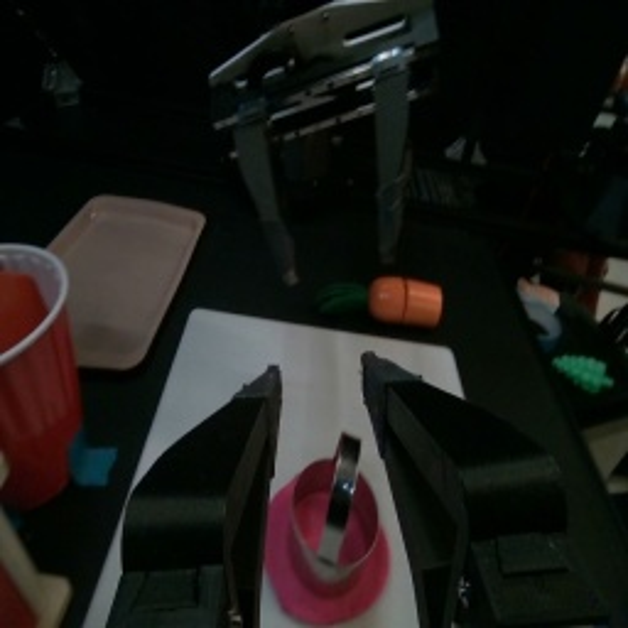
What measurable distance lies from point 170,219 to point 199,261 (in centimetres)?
8.0

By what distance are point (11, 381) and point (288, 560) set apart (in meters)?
0.17

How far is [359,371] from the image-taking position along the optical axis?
37.5 cm

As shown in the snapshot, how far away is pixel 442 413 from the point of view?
95 millimetres

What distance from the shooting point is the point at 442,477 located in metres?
0.08

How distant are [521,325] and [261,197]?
14.29 inches

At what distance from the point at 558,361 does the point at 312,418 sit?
46.3 centimetres

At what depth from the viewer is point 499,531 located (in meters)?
0.07

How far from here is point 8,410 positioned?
20.3cm

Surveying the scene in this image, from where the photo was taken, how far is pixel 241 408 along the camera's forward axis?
0.348 feet

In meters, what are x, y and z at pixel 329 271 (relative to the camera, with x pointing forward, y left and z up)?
(0.475, -0.017, 0.045)

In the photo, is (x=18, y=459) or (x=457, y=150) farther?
(x=457, y=150)

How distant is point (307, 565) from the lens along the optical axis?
0.22 meters

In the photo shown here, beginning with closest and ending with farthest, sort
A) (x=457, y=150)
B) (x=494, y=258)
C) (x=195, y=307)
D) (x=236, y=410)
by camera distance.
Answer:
(x=236, y=410), (x=195, y=307), (x=494, y=258), (x=457, y=150)

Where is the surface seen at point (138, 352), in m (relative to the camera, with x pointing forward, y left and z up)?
(0.345, 0.161, -0.022)

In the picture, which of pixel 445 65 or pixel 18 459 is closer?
pixel 18 459

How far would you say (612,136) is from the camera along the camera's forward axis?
0.55m

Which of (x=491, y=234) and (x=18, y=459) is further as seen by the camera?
(x=491, y=234)

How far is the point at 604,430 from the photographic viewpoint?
560mm

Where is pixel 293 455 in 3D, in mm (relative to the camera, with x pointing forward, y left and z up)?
(310, 19, -82)

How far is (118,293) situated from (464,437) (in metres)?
0.40

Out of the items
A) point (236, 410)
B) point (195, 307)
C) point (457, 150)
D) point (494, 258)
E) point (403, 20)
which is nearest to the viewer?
point (236, 410)

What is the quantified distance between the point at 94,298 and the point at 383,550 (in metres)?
0.34
